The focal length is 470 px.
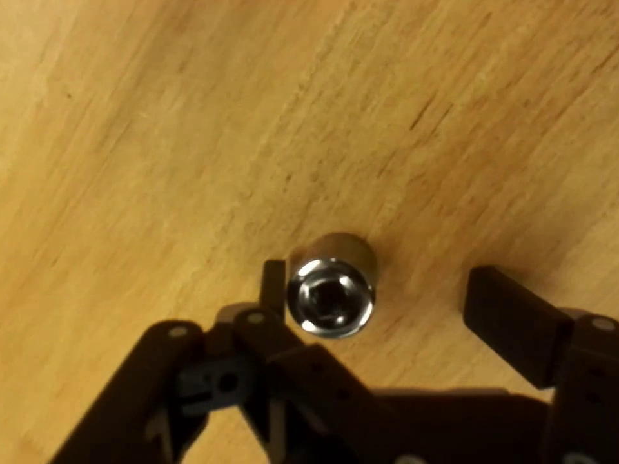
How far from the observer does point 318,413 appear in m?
0.082

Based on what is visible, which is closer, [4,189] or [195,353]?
[195,353]

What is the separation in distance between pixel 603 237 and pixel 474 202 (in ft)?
0.130

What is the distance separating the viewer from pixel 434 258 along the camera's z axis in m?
0.160

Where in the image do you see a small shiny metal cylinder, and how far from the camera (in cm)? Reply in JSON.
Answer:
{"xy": [331, 298], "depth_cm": 14.7}

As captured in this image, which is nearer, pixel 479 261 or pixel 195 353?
pixel 195 353

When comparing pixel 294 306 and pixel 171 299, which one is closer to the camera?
pixel 294 306

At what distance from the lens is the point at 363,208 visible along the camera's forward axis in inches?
6.30

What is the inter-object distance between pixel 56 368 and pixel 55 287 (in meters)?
0.039

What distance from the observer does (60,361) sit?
0.204 m

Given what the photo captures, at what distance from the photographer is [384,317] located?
0.554 ft

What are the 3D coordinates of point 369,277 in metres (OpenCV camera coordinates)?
(0.018, 0.014, 0.147)

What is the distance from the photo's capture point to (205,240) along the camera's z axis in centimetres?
17.5

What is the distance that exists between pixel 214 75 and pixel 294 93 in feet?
0.092

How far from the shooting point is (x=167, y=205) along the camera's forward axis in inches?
6.85

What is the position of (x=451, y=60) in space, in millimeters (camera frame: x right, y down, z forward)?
(43, -51, 143)

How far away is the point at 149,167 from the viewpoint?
171 mm

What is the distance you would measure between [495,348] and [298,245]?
72 millimetres
